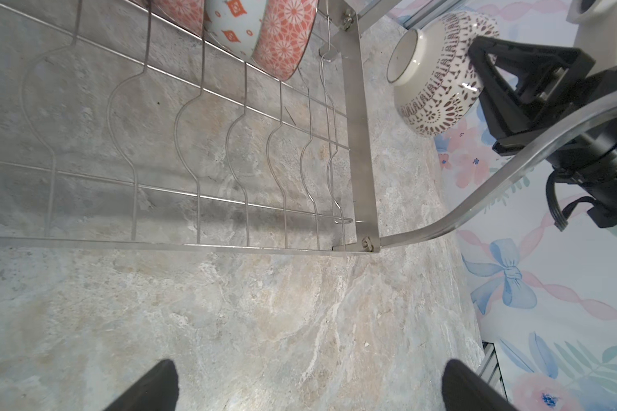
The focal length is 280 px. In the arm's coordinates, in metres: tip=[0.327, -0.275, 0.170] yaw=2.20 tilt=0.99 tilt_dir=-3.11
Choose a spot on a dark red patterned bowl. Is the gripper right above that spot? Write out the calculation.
Dark red patterned bowl: at (437, 78)
Going straight down, the gripper lands at: (173, 338)
Error right in the picture: about 0.149 m
Error up in the picture: about 0.202 m
Picture right, in the arm's axes = (cos(yaw), sin(yaw)) = (cos(2.20), sin(2.20)) = (-0.589, 0.808)
Picture up, in the arm's axes = (-sin(yaw), cos(yaw)) = (-0.808, -0.589)
Move = error right * picture right + error up * picture up = 0.149 * (-0.589, 0.808) + 0.202 * (-0.808, -0.589) = (-0.251, 0.001) m
Goal = tip + move = (0.327, -0.275) + (-0.251, 0.001) = (0.076, -0.274) m
Length of the move = sqrt((-0.251)^2 + 0.001^2) = 0.251 m
Lined up (within 0.02 m)? 0.251 >= 0.02, so no
